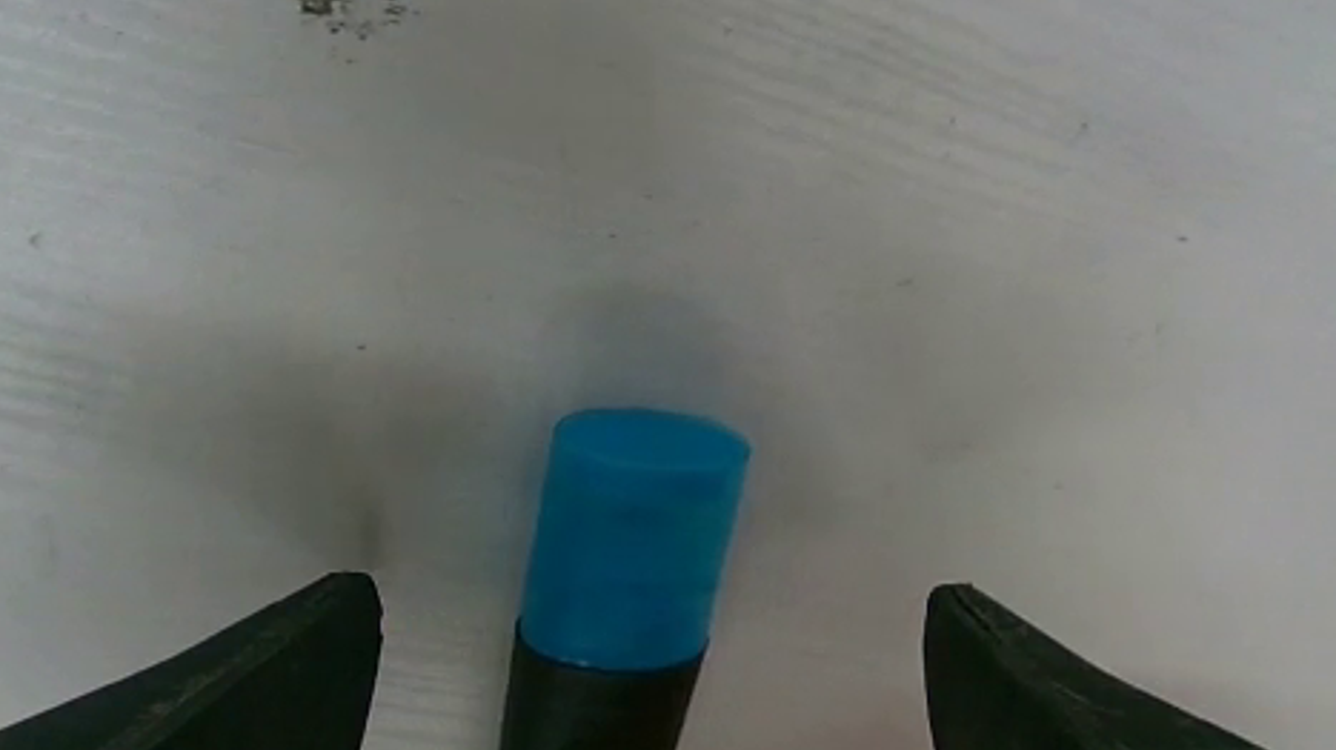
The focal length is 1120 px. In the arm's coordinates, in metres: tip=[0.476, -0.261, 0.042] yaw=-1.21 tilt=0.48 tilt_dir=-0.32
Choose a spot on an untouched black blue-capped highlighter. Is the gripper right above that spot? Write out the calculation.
Untouched black blue-capped highlighter: at (605, 685)
Going straight down, the gripper lands at: (645, 600)
Error right in the image ~ -0.007 m
Error up in the image ~ -0.010 m
Image right, in the arm's axes = (cos(yaw), sin(yaw)) = (cos(-1.21), sin(-1.21)) = (0.353, -0.936)
Image up, in the arm's axes = (-sin(yaw), cos(yaw)) = (0.936, 0.353)
Move = error right * image right + error up * image up = -0.007 * (0.353, -0.936) + (-0.010) * (0.936, 0.353) = (-0.012, 0.003) m
New position = tip + move = (0.476, -0.261) + (-0.012, 0.003) = (0.464, -0.258) m
Length of the move = sqrt((-0.012)**2 + 0.003**2) = 0.012 m
Lined up (within 0.02 m)? 0.012 < 0.02, so yes
